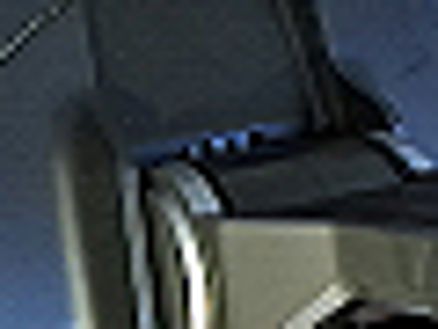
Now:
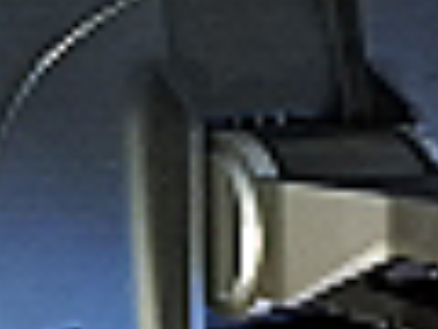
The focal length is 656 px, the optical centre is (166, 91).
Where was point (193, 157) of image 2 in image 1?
[128, 202]
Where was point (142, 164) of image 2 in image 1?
[76, 215]
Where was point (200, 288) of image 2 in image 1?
out of view
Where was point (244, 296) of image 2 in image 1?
out of view
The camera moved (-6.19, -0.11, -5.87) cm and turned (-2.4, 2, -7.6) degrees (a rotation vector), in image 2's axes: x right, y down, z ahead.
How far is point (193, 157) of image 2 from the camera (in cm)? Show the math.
In image 1: (128, 202)
Lens distortion: small
Without the rotation = (128, 202) rotated by (2.4, -2, 7.6) degrees = (93, 167)
Parallax in x = 93 − 193 = -100 px
Pixels from centre = 93 − 166 = -73 px
Depth = (focal length × move right − pixels from centre × move ahead) ÷ parallax = (656 × (-6.19) − (-73) × (-5.87)) ÷ (-100) = (-4060.64 − 428.51) ÷ (-100) = -4489.15 ÷ (-100) = 44.9 cm
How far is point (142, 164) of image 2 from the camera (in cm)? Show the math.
In image 1: (76, 215)
Lens distortion: small
Without the rotation = (76, 215) rotated by (2.4, -2, 7.6) degrees = (39, 173)
Parallax in x = 39 − 142 = -103 px
Pixels from centre = 39 − 166 = -127 px
Depth = (focal length × move right − pixels from centre × move ahead) ÷ parallax = (656 × (-6.19) − (-127) × (-5.87)) ÷ (-103) = (-4060.64 − 745.49) ÷ (-103) = -4806.13 ÷ (-103) = 46.7 cm
